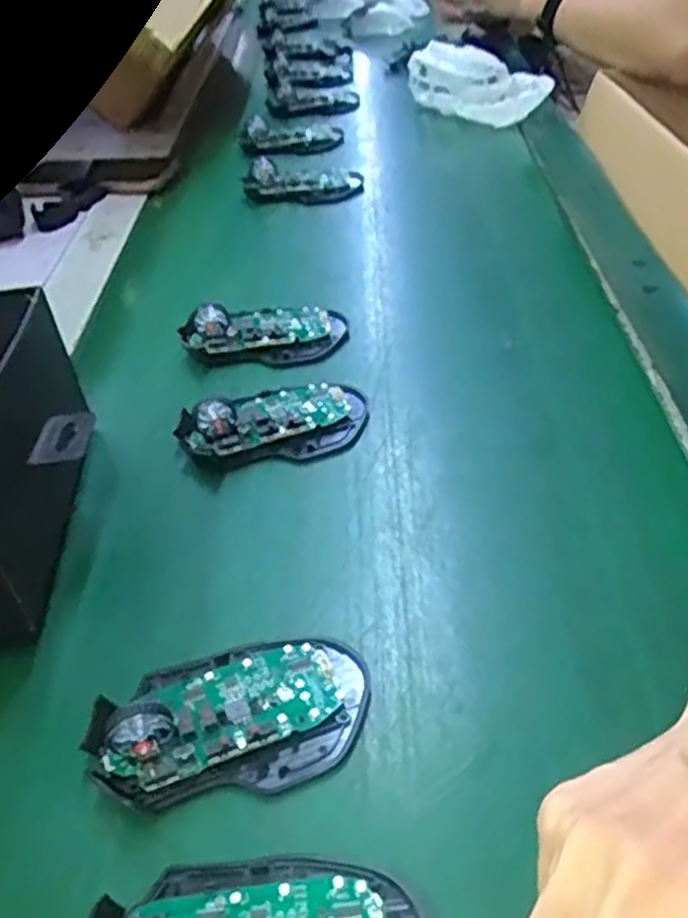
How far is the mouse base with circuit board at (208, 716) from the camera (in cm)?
33.1
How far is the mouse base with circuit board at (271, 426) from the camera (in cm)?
48.2
